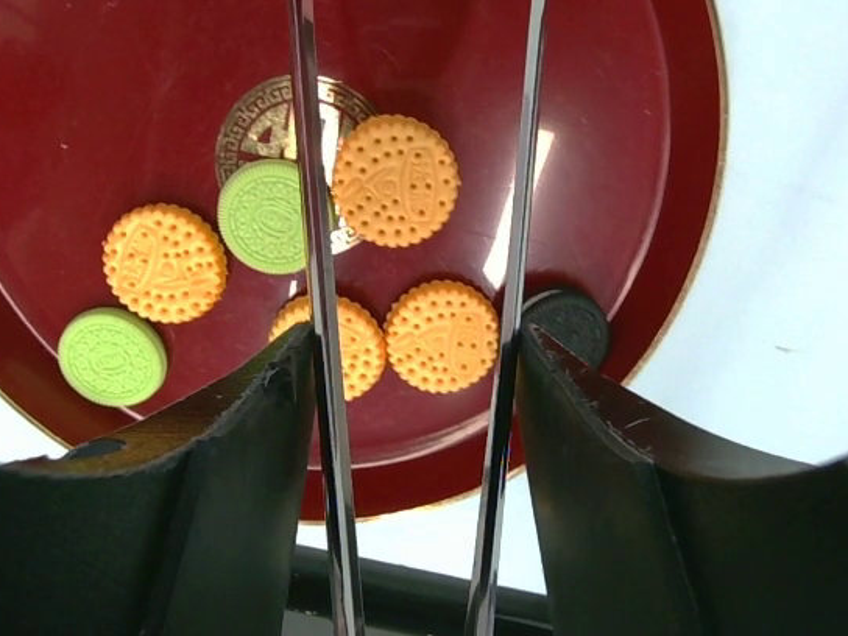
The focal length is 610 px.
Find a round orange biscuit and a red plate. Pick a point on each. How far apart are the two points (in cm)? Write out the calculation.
Round orange biscuit: pixel (166, 257), depth ≈ 23.5 cm
Red plate: pixel (113, 16), depth ≈ 21.6 cm
Difference in the image plane ≈ 8.7 cm
Depth difference = 23.5 - 21.6 = 1.9 cm
Straight-line distance = sqrt(difference in the image plane^2 + depth difference^2) = sqrt(8.7^2 + 1.9^2) = 8.9 cm
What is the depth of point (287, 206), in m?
0.232
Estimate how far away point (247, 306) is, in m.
0.252
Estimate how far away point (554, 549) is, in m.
0.109
